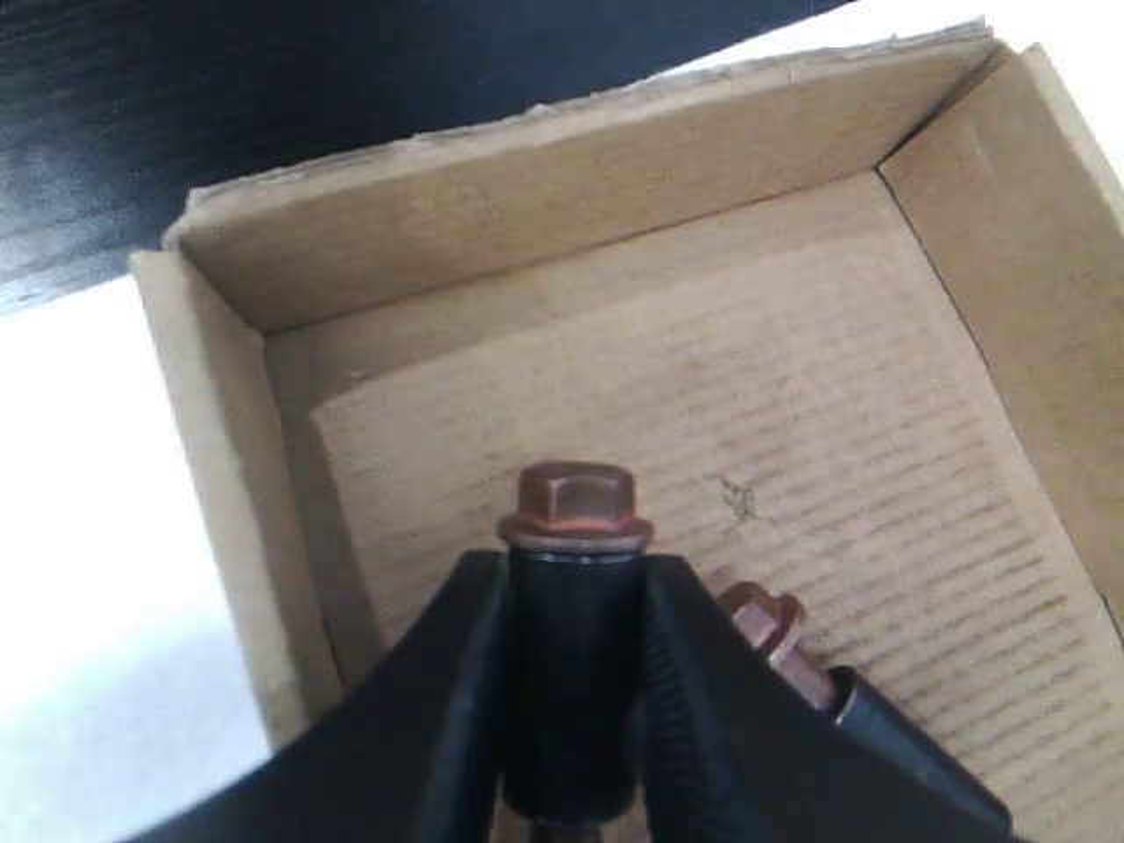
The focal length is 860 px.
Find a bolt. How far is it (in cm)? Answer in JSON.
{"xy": [575, 504], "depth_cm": 10.7}
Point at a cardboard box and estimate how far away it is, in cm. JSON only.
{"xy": [810, 288], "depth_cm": 18.0}
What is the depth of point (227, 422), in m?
0.11
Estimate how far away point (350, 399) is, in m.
0.15
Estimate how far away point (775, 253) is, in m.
0.18
